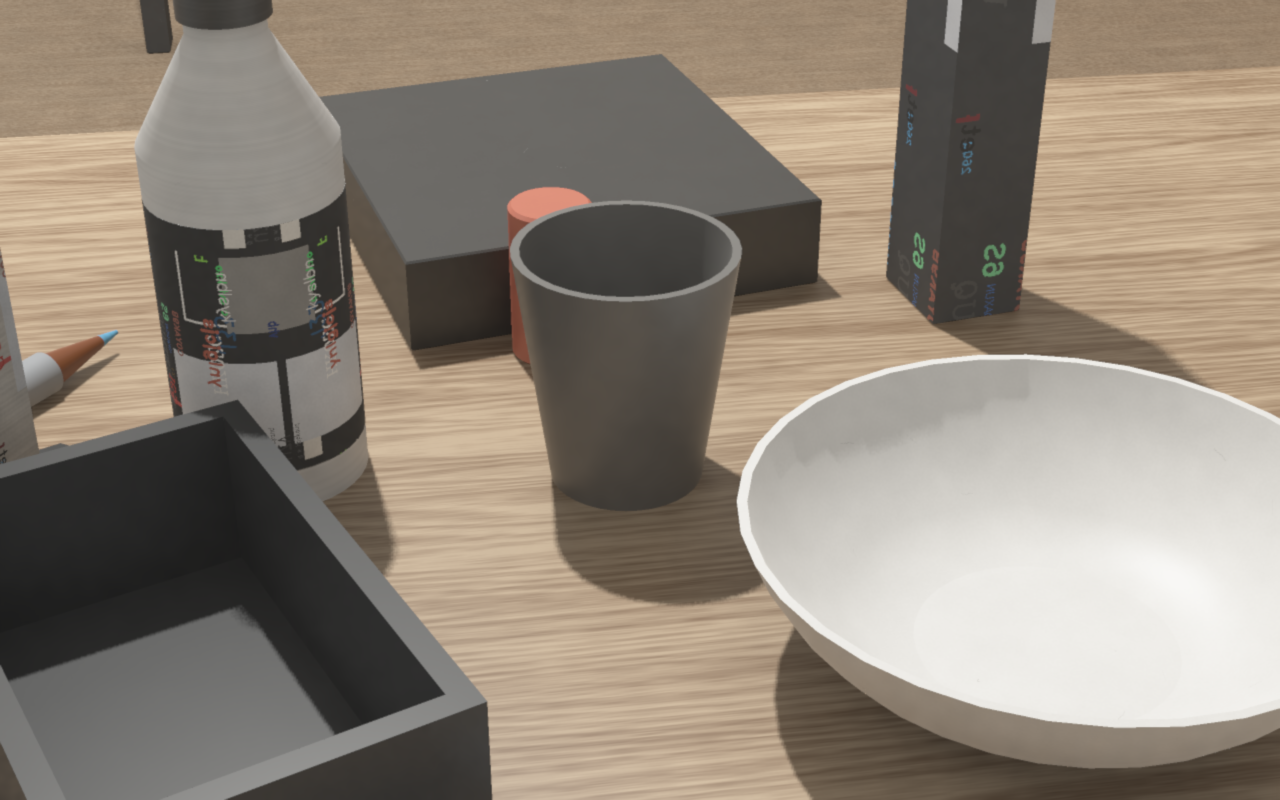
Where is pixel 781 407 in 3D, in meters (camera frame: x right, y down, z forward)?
(0.053, 0.003, 0.691)

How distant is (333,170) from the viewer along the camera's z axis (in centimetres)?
59.1

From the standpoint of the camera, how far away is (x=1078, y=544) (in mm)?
603

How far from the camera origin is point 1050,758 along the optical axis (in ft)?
1.574

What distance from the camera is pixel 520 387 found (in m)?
0.704

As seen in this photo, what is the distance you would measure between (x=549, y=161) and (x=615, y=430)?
21.7 cm

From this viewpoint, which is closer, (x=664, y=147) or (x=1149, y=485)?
(x=1149, y=485)

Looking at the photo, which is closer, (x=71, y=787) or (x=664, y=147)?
(x=71, y=787)

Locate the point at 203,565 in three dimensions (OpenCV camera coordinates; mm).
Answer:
(-140, 53, 596)

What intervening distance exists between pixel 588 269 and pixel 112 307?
0.751 ft

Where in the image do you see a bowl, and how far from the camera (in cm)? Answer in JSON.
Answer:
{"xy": [1033, 554], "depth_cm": 60.1}

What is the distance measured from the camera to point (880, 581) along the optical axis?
58.3cm

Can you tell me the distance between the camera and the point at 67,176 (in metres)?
0.876

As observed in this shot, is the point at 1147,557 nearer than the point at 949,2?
Yes

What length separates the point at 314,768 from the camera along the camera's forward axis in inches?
17.20

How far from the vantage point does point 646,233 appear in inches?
25.35

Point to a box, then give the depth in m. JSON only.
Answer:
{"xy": [544, 134], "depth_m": 0.819}

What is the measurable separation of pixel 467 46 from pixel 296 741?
325.9cm

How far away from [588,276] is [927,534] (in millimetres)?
149
